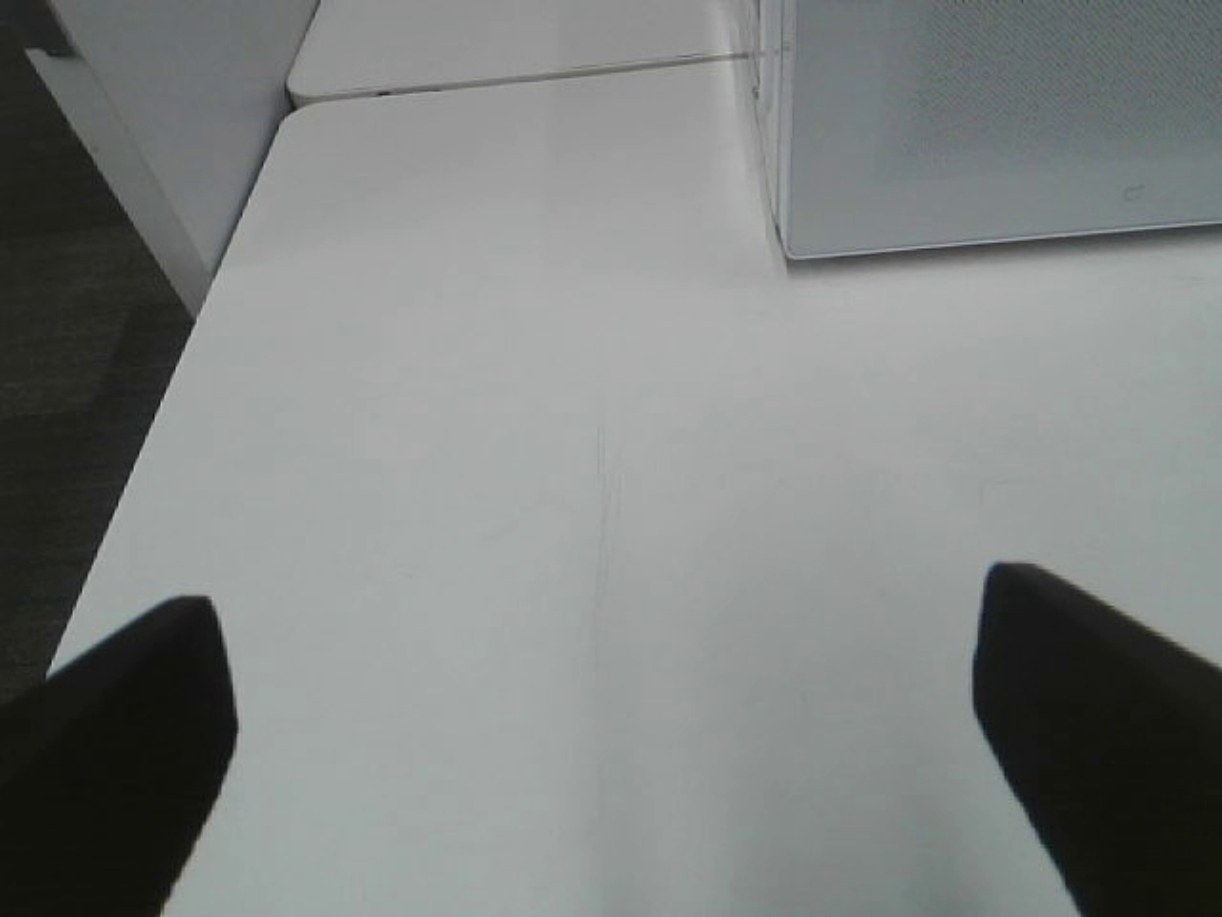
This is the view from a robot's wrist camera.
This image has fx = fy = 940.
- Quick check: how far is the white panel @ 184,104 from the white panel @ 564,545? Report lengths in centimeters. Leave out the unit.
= 38
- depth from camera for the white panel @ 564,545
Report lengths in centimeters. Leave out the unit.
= 44
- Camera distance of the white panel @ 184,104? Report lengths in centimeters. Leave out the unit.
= 59
